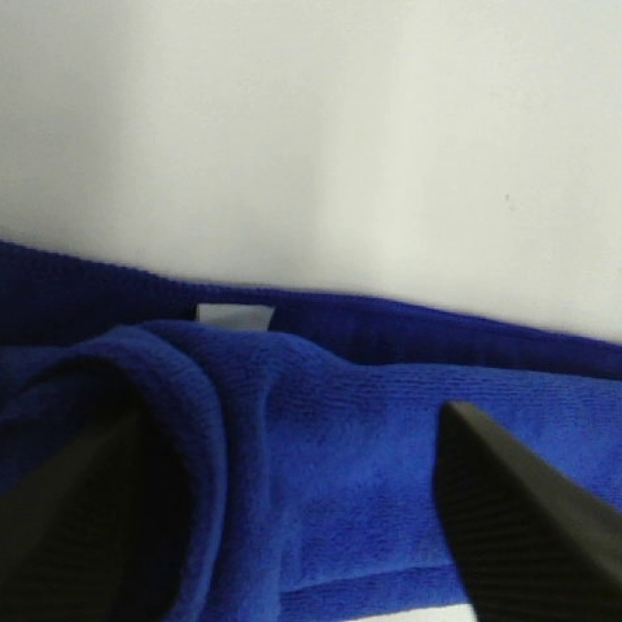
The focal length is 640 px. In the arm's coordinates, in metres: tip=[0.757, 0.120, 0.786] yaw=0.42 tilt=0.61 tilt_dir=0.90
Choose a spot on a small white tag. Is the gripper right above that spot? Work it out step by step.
Small white tag: pixel (233, 314)
Going straight down, the gripper lands at: (248, 427)
Error right in the image ≈ 0.019 m (measured parallel to the ground, though from here the point appears left of the landing spot)
Error up in the image ≈ 0.017 m
Image right, in the arm's axes = (cos(yaw), sin(yaw)) = (cos(0.42), sin(0.42)) = (0.913, 0.408)
Image up, in the arm's axes = (-sin(yaw), cos(yaw)) = (-0.408, 0.913)
Move = error right * image right + error up * image up = 0.019 * (0.913, 0.408) + 0.017 * (-0.408, 0.913) = (0.010, 0.023) m
Goal = tip + move = (0.757, 0.120) + (0.010, 0.023) = (0.767, 0.143) m
Length of the move = sqrt(0.010^2 + 0.023^2) = 0.025 m
Lined up (within 0.02 m)? 0.025 >= 0.02, so no
